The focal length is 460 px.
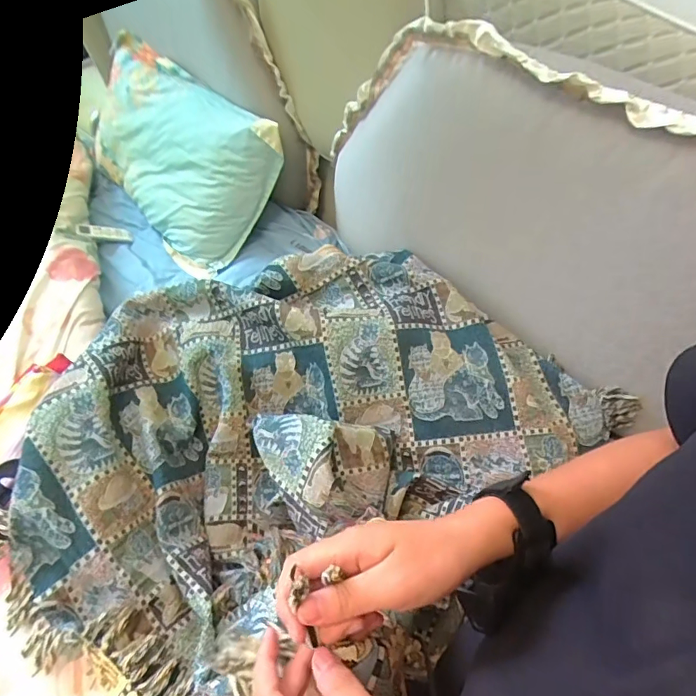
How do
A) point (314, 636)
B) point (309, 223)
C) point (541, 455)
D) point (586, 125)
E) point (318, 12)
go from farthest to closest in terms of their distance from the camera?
point (309, 223), point (318, 12), point (541, 455), point (586, 125), point (314, 636)

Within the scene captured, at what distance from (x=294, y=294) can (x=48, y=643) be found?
626mm

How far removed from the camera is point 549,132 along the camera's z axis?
2.003 ft

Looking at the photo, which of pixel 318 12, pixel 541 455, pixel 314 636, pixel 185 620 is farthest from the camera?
pixel 318 12

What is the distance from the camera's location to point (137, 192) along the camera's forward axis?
115.6 cm

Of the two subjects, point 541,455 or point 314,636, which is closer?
point 314,636

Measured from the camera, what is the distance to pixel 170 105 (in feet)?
3.510

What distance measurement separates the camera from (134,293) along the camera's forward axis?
41.82 inches

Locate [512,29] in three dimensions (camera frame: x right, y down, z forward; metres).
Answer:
(0.254, -0.492, 0.717)

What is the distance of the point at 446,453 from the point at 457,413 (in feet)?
0.216

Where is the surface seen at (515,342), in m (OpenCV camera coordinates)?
(0.295, -0.011, 0.820)

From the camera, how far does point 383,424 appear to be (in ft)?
2.546

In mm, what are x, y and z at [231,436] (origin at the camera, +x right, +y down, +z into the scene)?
(-198, 152, 794)

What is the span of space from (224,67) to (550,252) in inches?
31.52

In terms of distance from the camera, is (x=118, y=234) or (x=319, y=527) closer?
(x=319, y=527)

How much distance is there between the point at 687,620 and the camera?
0.536ft

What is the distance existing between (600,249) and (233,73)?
84.0 cm

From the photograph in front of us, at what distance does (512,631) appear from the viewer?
0.999ft

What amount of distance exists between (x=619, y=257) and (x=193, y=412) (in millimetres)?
713

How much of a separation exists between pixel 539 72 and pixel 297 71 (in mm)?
694

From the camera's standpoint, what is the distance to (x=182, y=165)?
1.059 meters

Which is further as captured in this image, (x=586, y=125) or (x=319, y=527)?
(x=319, y=527)

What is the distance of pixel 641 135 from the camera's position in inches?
21.69
